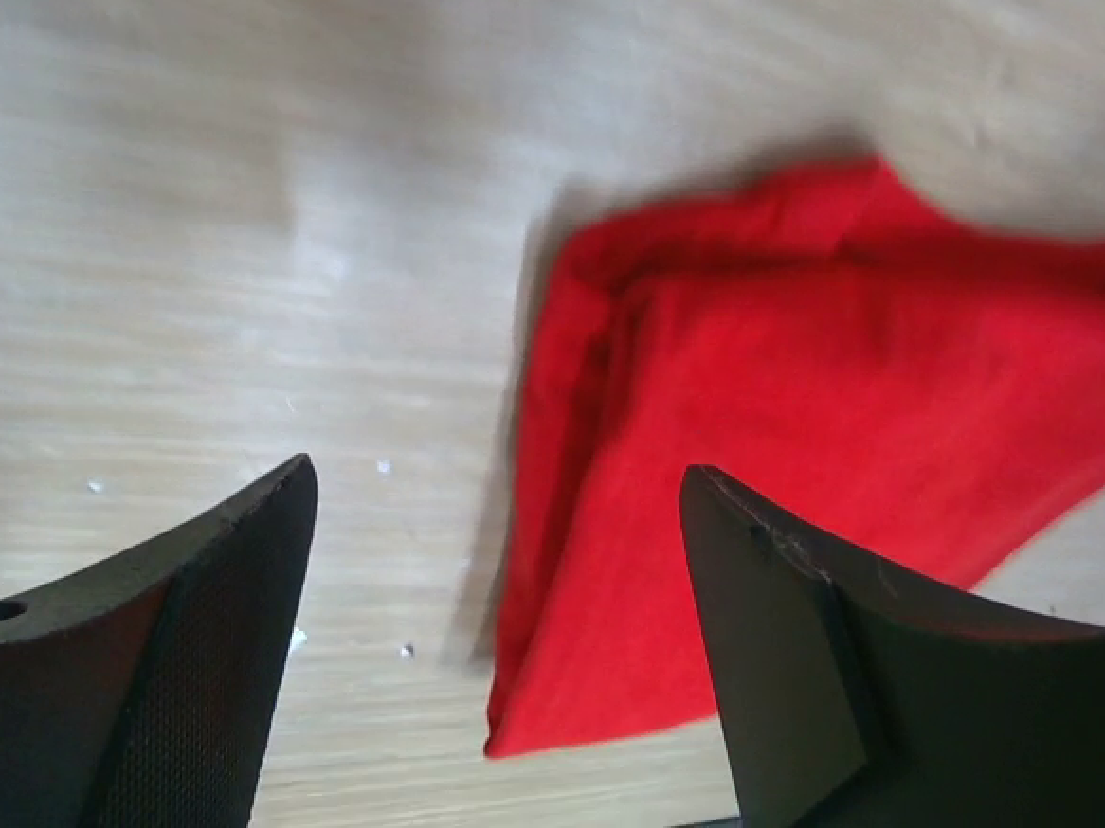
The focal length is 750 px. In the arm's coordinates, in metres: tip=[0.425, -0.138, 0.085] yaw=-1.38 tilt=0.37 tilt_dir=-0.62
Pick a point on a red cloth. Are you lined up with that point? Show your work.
Red cloth: at (905, 372)
Going straight down, the gripper lands at: (437, 303)
Gap right in the picture ≈ 0.126 m
Gap up in the picture ≈ -0.020 m
Picture right, in the arm's axes = (cos(yaw), sin(yaw)) = (cos(-1.38), sin(-1.38)) = (0.190, -0.982)
Picture up, in the arm's axes = (-sin(yaw), cos(yaw)) = (0.982, 0.190)
Move = gap right × picture right + gap up × picture up = 0.126 × (0.190, -0.982) + (-0.020) × (0.982, 0.190) = (0.004, -0.128) m
Goal = tip + move = (0.425, -0.138) + (0.004, -0.128) = (0.429, -0.266) m
Distance to move = √(0.004² + (-0.128)²) = 0.128 m
Lined up (within 0.02 m)? 0.128 ≥ 0.02, so no
